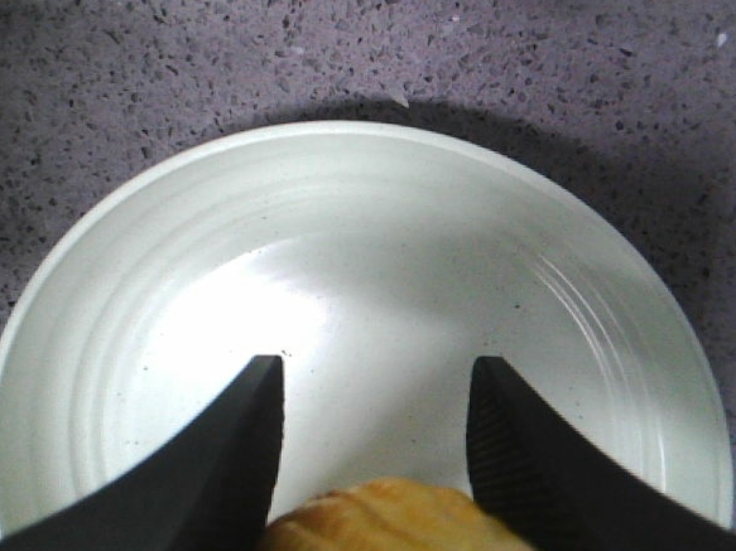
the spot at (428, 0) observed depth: 0.17 metres
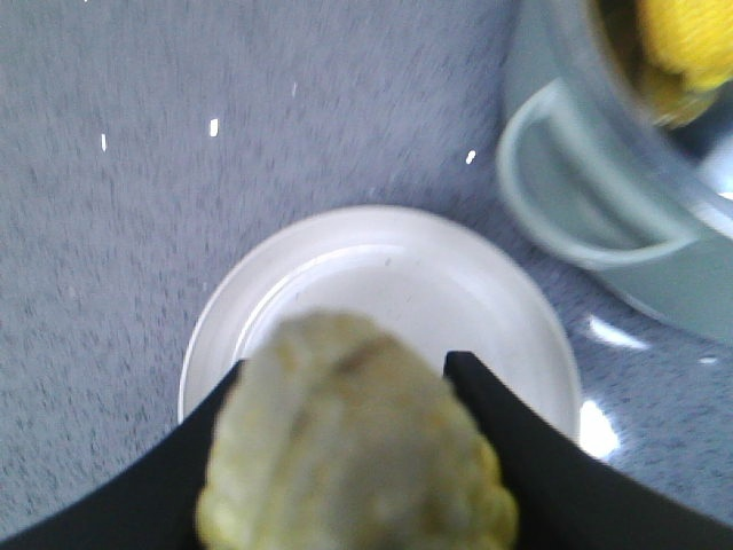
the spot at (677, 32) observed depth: 0.24 metres
